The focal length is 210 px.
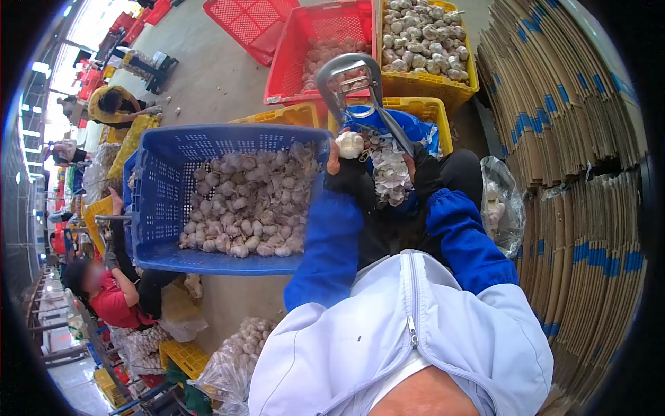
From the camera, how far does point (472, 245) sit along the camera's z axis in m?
0.334

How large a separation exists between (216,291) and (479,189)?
1.408 metres

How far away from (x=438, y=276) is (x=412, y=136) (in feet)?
1.220

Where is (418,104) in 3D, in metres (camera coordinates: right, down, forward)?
(0.299, -0.338, 0.605)

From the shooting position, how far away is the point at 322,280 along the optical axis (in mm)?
352

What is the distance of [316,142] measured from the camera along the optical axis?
2.023 feet

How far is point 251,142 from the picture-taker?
24.62 inches

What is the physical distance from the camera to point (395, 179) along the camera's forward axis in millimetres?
528

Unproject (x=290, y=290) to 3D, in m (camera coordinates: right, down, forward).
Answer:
(-0.067, 0.148, 0.352)

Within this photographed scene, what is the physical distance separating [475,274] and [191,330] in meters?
1.549

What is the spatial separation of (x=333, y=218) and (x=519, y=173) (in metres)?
0.706

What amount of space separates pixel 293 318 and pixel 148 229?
501 mm

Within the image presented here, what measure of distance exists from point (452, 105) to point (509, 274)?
2.463 ft

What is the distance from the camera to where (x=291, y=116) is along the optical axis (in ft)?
2.400

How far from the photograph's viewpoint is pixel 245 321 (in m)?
0.964

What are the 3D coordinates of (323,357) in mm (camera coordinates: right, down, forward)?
(-6, 159, 183)

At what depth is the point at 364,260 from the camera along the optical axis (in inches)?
19.26

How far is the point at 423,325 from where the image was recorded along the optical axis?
0.674 ft
